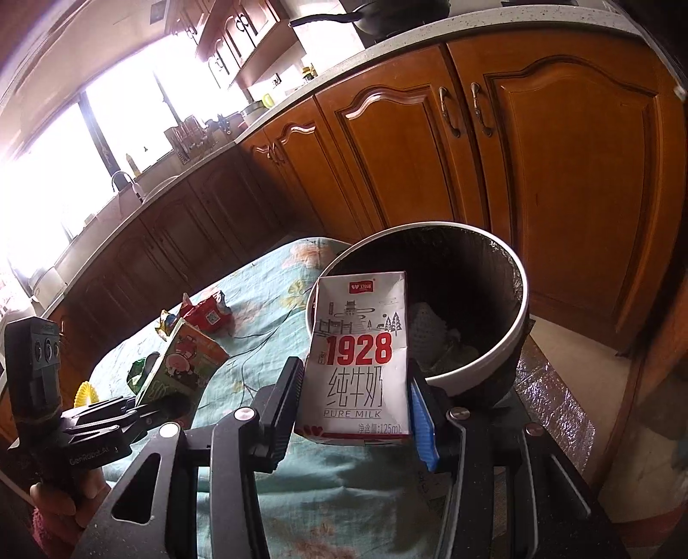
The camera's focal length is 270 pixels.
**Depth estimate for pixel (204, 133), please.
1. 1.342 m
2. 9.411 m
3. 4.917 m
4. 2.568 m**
1.

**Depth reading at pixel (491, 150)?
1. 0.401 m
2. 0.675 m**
1.

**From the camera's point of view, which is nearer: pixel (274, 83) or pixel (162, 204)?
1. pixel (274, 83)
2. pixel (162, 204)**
2.

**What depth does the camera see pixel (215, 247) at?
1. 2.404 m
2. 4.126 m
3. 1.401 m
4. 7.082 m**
3.

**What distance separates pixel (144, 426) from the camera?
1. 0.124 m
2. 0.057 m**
1.

